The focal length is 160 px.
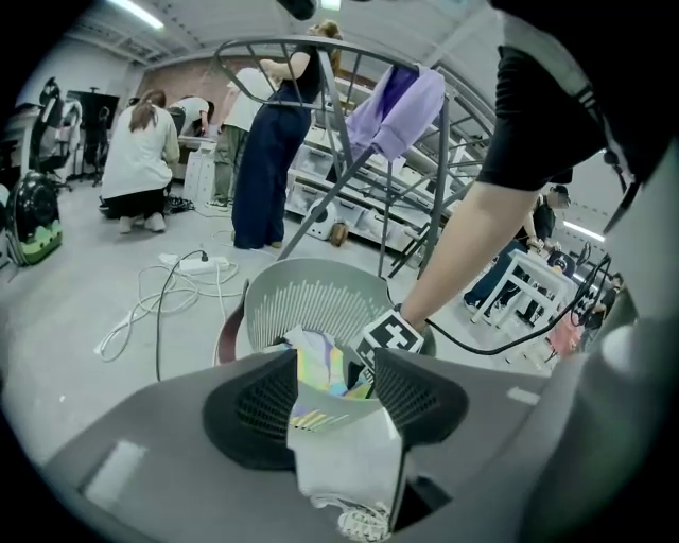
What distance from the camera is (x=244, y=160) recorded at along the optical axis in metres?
0.670

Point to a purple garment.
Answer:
[399, 107]

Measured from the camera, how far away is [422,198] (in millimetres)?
1788

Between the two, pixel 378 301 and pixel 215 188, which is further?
pixel 215 188

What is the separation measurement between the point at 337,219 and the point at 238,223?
129.7cm

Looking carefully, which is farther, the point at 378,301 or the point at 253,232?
the point at 253,232

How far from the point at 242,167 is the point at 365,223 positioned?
5.023 ft

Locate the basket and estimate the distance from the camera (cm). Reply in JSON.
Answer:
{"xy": [309, 293], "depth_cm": 41.3}

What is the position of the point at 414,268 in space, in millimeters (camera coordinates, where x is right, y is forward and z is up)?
(1078, 2126, 22)

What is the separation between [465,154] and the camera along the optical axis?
5.175ft

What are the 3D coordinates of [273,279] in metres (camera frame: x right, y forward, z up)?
(-0.124, 0.294, -0.017)

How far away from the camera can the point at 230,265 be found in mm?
700

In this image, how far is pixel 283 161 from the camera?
79.1 centimetres

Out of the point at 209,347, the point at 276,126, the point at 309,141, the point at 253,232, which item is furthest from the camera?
the point at 309,141

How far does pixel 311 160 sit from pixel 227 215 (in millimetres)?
1106

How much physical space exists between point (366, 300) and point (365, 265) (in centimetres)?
104.7

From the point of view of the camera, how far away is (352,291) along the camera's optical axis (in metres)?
0.437

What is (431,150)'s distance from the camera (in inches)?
79.74

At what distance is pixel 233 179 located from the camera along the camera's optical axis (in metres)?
1.331
